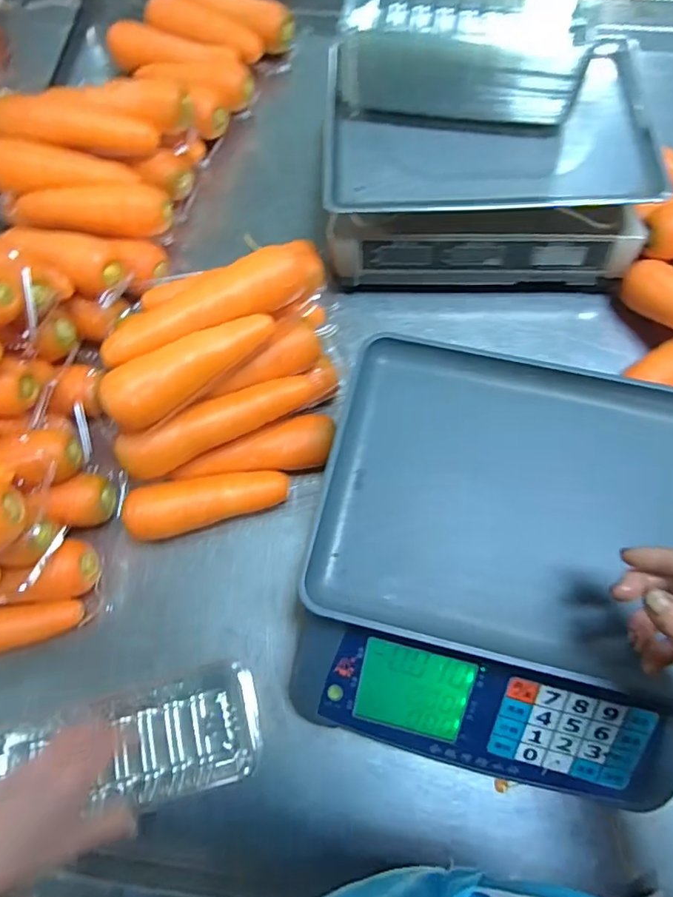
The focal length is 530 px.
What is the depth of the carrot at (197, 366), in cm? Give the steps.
Opposite edges: (102, 411), (274, 331)
Actual size ≈ 16.7 cm
Size in pixels = √((274 − 102)² + (411 − 331)²) = 190 px
Depth = focal length × actual size ÷ size in pixels = 530 × 16.7 ÷ 190 = 46.6 cm
